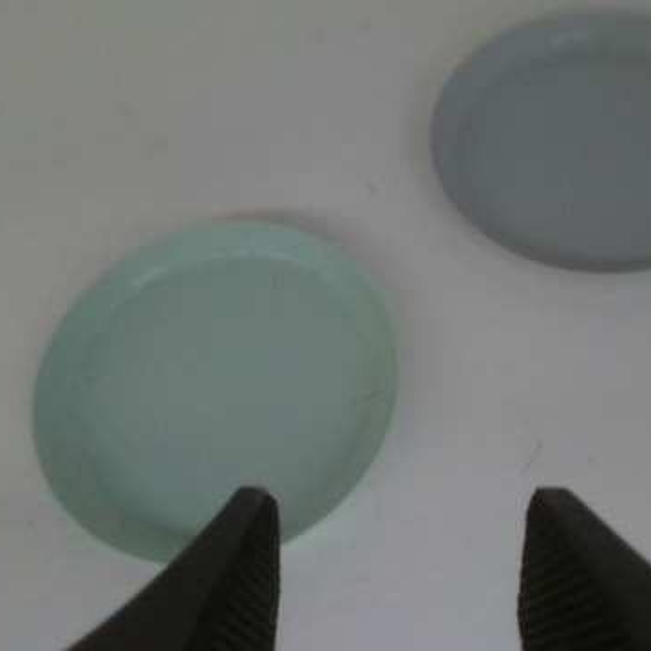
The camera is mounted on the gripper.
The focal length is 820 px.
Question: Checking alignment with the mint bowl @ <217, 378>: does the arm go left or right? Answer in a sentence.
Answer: The answer is left.

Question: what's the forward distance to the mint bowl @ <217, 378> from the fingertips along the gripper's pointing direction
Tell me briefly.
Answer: 29.1 cm more.

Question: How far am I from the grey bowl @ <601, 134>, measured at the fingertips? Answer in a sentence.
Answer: Distance is 40.0 cm.

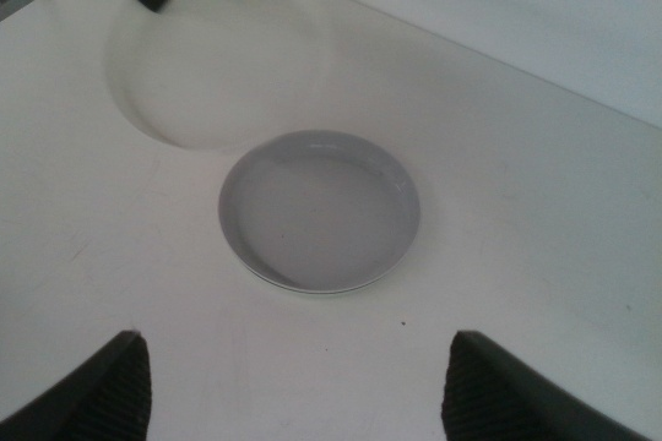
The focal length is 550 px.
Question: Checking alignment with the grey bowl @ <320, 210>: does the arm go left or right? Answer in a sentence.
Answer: The answer is right.

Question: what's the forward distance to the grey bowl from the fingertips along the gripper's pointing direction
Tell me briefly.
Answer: 39.2 cm more.

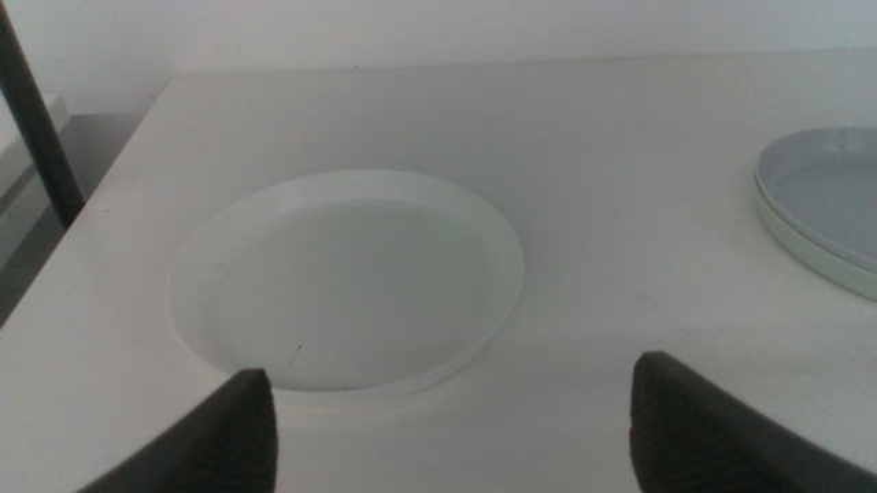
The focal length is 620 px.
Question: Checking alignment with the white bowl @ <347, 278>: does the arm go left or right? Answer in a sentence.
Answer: The answer is left.

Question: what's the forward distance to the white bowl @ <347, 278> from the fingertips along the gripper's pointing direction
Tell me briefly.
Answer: 21.9 cm more.

